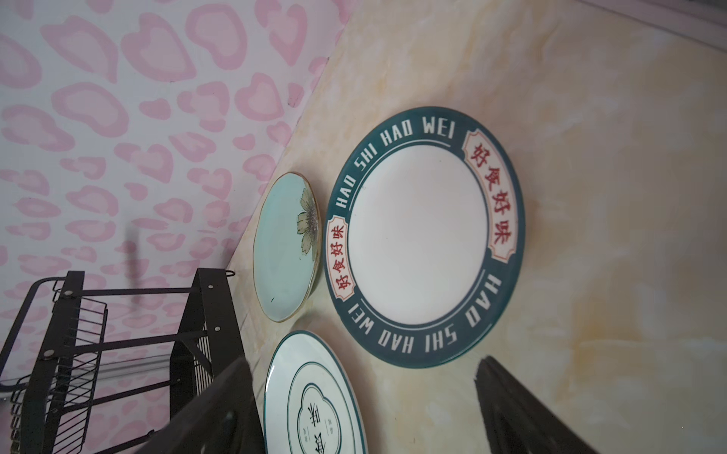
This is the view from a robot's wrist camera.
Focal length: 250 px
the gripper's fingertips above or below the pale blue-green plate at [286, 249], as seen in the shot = below
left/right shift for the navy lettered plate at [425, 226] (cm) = right by 6
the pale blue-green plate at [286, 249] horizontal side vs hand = left
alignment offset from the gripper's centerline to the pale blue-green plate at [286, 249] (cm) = left by 12, down by 12
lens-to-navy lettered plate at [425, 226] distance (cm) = 23
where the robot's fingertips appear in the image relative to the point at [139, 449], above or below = above
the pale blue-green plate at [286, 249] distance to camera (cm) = 40
